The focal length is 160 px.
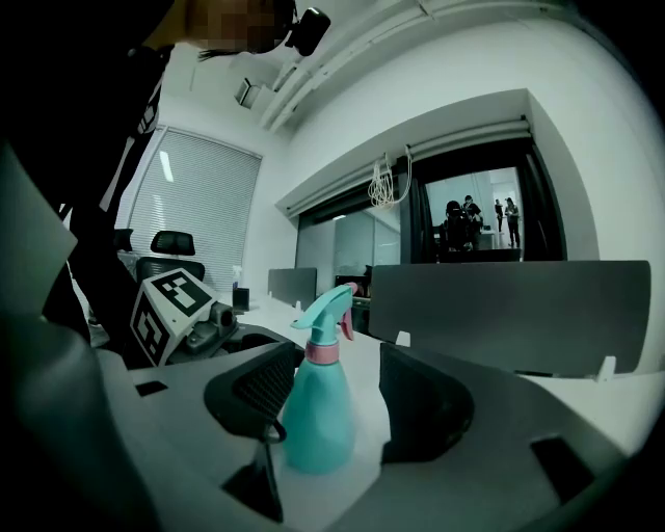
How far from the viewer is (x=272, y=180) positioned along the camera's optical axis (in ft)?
5.371

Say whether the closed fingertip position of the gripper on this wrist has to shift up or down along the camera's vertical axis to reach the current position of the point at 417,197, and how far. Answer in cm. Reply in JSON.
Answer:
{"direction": "up", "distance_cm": 46.5}

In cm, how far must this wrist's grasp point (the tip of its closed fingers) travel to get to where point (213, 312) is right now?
12.8

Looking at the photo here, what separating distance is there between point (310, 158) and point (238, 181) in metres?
0.831

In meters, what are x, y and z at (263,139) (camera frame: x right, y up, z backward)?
(-0.859, 1.564, -1.508)

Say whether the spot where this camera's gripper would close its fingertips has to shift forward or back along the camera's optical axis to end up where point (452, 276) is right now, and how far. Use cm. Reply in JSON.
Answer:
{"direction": "forward", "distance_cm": 22.1}

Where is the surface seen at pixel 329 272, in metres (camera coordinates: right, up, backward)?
(-0.052, -0.063, -2.030)

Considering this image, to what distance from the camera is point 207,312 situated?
0.446 feet

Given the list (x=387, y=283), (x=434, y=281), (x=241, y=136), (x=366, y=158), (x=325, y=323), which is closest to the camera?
(x=325, y=323)

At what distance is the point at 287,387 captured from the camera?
0.084m

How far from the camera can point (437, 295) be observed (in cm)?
35.1

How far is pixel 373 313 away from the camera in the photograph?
1.640 feet

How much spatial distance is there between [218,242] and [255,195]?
2.079 ft

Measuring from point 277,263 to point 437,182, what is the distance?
168.8cm

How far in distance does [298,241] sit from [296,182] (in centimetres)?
73.2

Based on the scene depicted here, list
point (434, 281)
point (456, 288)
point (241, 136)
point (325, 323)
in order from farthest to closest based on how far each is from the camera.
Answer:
point (241, 136) → point (434, 281) → point (456, 288) → point (325, 323)

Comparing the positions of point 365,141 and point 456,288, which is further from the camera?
point 365,141

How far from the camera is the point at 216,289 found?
1312mm

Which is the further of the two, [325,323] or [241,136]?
[241,136]

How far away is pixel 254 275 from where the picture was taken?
60.93 inches

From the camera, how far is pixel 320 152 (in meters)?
1.109

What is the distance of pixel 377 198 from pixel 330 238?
115.8 centimetres

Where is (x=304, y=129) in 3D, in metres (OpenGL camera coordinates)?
(-0.336, 1.609, -1.460)

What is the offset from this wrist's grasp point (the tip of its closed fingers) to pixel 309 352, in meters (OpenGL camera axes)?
(-0.014, -0.019, -0.016)

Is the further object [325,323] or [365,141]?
[365,141]

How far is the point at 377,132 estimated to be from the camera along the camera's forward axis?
27.91 inches

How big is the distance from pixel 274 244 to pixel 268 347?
69.49 inches
